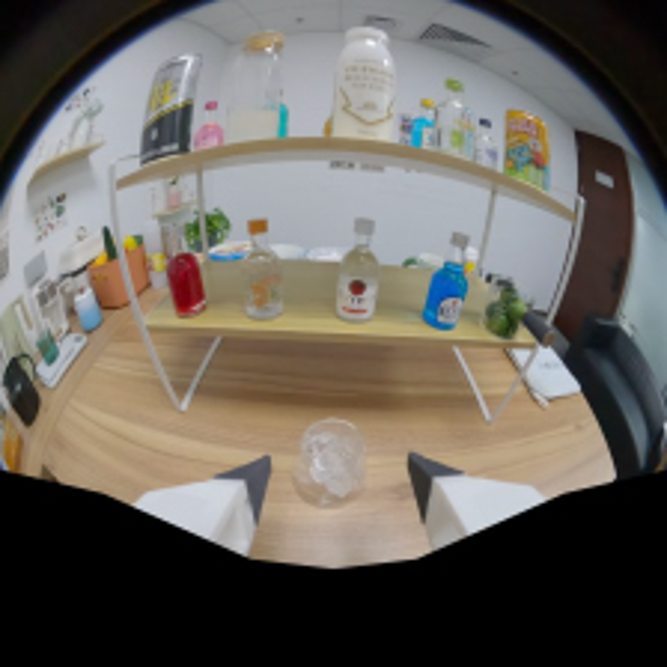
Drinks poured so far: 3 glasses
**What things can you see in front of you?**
Bottles, a two-tier shelf, a clear glass, plants, a dark chair

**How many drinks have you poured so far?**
3 glasses

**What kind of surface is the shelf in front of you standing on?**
A wooden tabletop

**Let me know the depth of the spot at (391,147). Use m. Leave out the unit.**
0.147

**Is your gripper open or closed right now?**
My gripper is open.

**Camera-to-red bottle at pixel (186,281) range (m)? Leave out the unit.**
0.233

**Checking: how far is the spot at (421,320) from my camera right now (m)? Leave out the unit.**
0.271

